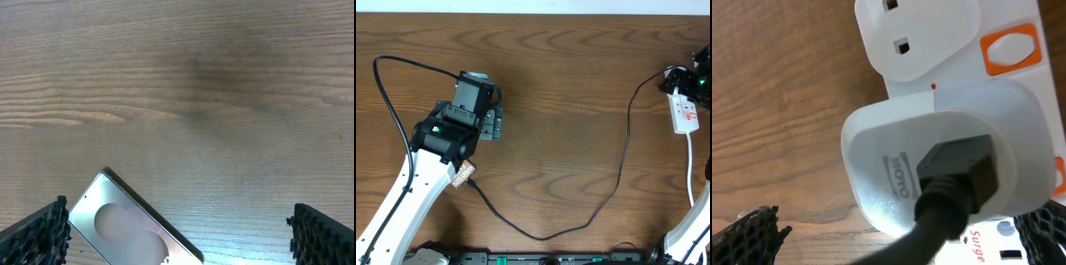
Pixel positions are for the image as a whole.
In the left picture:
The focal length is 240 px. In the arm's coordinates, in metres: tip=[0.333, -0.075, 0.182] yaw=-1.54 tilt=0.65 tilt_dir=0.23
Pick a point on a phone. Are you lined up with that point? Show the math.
Phone: pixel (133, 229)
Where the gripper would land, going straight down: (209, 190)
Gap right in the picture ≈ -0.088 m
Gap up in the picture ≈ -0.047 m
Picture right, in the arm's axes = (cos(yaw), sin(yaw)) = (cos(-1.54), sin(-1.54)) = (0.031, -1.000)
Picture up, in the arm's axes = (-sin(yaw), cos(yaw)) = (1.000, 0.031)
Move = gap right * picture right + gap up * picture up = -0.088 * (0.031, -1.000) + (-0.047) * (1.000, 0.031) = (-0.050, 0.087) m
New position = tip + move = (0.333, -0.075) + (-0.050, 0.087) = (0.283, 0.012) m
Distance to move = sqrt((-0.050)^2 + 0.087^2) = 0.100 m
Lined up (within 0.02 m)? 0.100 >= 0.02, so no
